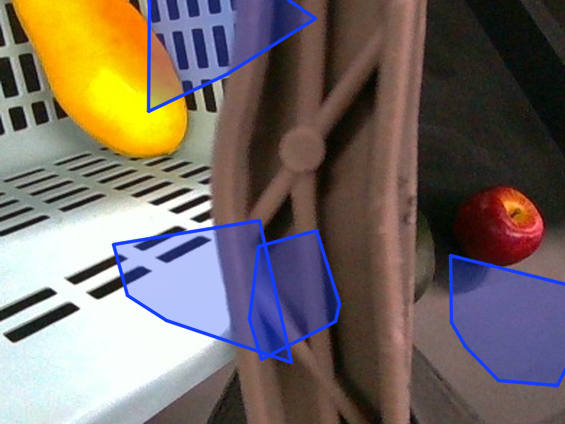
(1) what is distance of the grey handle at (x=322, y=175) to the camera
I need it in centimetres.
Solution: 6.6
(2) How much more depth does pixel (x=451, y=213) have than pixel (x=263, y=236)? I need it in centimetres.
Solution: 54.9
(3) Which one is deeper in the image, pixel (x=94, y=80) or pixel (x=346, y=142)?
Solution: pixel (x=94, y=80)
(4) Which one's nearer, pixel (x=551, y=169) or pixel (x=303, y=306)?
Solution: pixel (x=303, y=306)
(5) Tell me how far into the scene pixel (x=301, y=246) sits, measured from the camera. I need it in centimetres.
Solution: 6.5
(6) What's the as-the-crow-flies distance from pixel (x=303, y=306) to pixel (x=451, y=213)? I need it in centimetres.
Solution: 57.7
